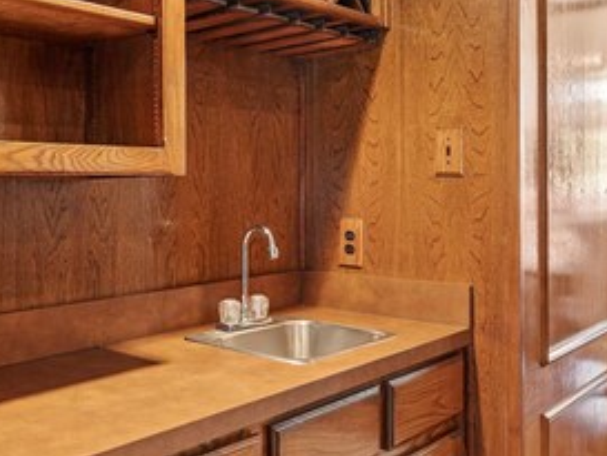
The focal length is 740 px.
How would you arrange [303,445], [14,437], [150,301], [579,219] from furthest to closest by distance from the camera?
[579,219] > [150,301] > [303,445] > [14,437]

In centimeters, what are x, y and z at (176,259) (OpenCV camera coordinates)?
(-35, 8, 200)

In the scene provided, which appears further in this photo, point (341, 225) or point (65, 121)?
point (341, 225)

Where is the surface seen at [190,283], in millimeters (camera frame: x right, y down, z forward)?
(-315, 150, 2039)

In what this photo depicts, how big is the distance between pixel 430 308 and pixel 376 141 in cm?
51

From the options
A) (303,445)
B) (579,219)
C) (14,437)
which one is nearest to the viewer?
(14,437)

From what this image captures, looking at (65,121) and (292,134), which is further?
(292,134)

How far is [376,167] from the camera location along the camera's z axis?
2.21 meters

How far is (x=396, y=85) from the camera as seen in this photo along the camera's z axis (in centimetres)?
215

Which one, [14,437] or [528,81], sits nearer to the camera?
[14,437]

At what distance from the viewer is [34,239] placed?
5.45ft

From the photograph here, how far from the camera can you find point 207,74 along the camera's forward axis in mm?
2072

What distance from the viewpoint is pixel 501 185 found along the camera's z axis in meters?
1.93

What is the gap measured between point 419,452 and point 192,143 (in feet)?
3.26

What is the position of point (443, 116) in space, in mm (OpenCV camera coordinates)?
(381, -308, 2039)

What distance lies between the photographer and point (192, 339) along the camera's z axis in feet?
6.13

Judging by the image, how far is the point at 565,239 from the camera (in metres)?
2.17

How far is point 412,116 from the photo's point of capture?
6.93 ft

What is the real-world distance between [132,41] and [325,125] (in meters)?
0.89

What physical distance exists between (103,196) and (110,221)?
64mm

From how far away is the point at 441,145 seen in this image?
204 cm

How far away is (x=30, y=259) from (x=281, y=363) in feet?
2.01

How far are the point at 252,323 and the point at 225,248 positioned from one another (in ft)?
0.81
